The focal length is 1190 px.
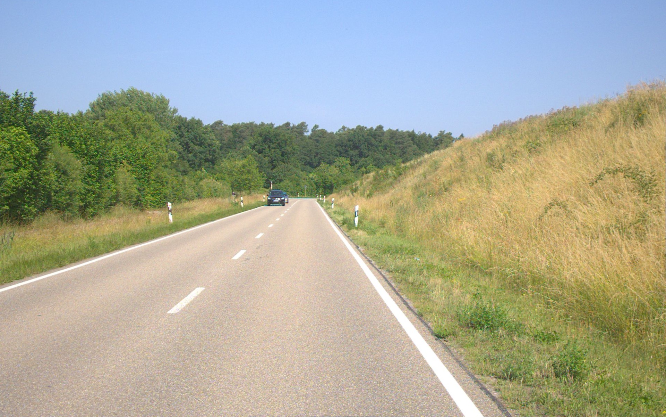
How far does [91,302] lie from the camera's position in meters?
15.8

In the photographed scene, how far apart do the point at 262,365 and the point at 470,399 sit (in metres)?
2.34

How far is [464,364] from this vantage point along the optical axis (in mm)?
10544

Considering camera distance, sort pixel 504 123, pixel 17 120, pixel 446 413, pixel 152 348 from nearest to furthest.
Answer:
pixel 446 413 → pixel 152 348 → pixel 17 120 → pixel 504 123

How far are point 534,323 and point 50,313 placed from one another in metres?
5.79

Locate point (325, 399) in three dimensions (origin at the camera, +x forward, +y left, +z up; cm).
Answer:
(875, 4, -142)

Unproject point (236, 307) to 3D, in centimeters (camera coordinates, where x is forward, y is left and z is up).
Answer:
(1549, 123, -133)

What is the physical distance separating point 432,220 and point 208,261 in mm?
15682

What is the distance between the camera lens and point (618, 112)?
39.3 meters

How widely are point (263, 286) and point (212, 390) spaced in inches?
390

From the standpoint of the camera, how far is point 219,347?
37.9 feet

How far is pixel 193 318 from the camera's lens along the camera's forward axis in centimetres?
1395

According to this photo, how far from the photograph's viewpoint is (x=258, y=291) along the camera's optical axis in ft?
58.6

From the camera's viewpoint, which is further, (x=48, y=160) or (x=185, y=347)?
(x=48, y=160)

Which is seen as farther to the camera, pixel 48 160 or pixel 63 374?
pixel 48 160

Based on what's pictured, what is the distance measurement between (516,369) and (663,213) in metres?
8.25

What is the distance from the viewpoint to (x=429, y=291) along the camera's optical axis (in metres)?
17.8

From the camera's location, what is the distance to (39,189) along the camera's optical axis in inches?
2125

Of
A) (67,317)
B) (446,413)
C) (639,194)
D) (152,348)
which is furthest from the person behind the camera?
(639,194)

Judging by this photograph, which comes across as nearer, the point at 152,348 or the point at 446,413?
the point at 446,413

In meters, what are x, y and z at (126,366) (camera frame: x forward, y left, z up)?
(10.22, 1.76, -1.38)

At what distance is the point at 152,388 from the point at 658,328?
563 cm

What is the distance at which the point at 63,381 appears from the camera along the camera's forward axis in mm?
9371
